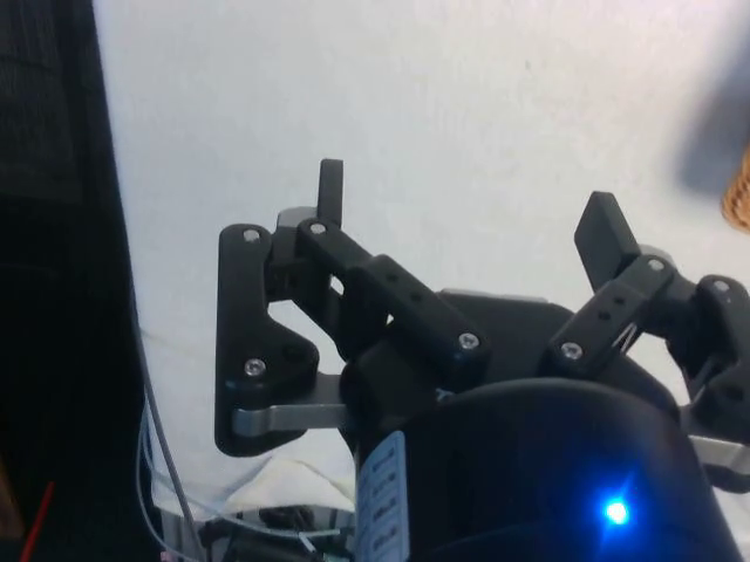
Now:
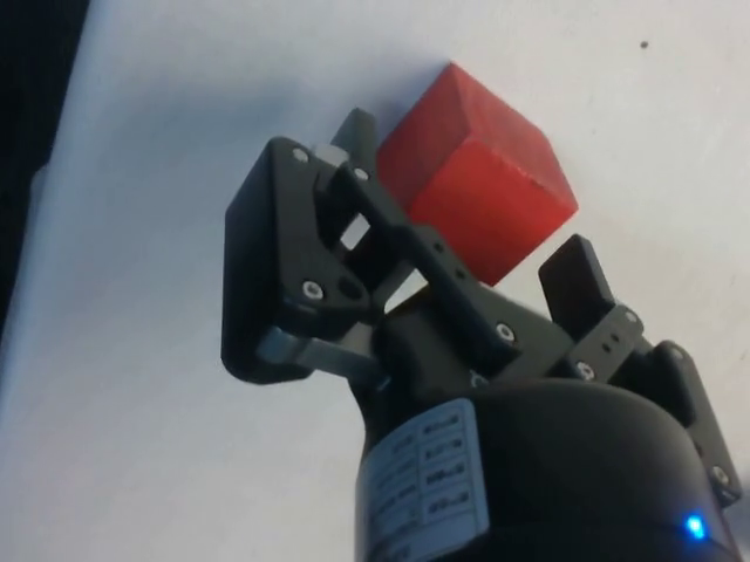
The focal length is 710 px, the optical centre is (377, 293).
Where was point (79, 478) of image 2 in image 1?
[180, 210]
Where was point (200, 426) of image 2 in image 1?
[238, 148]
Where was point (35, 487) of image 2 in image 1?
[157, 223]
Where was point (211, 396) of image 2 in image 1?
[235, 118]
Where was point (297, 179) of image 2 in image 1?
moved
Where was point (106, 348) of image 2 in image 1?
[158, 88]
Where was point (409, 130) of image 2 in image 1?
out of view
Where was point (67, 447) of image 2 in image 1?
[164, 182]
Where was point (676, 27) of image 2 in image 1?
out of view
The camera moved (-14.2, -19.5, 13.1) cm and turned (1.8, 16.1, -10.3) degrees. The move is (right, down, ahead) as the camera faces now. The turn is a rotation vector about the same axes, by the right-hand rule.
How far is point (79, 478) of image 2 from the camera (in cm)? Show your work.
In image 1: (180, 210)
Lens distortion: small
With the camera's turn undone = (180, 210) rotated by (-1.8, -16.1, 10.3) degrees = (-38, 166)
Parallax in y = 166 - 478 = -312 px
Pixels from centre = 166 - 293 = -127 px
Depth = (focal length · move down - pixels from centre · move ahead) / parallax = (710 · (-19.5) - (-127) · 13.1) / (-312) = (-13845 - (-1663.7)) / (-312) = -12181.3 / (-312) = 39.0 cm
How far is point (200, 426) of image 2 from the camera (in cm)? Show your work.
In image 1: (238, 148)
Lens distortion: small
With the camera's turn undone = (238, 148) rotated by (-1.8, -16.1, 10.3) degrees = (46, 115)
Parallax in y = 115 - 426 = -311 px
Pixels from centre = 115 - 293 = -178 px
Depth = (focal length · move down - pixels from centre · move ahead) / parallax = (710 · (-19.5) - (-178) · 13.1) / (-311) = (-13845 - (-2331.8)) / (-311) = -11513.2 / (-311) = 37.0 cm
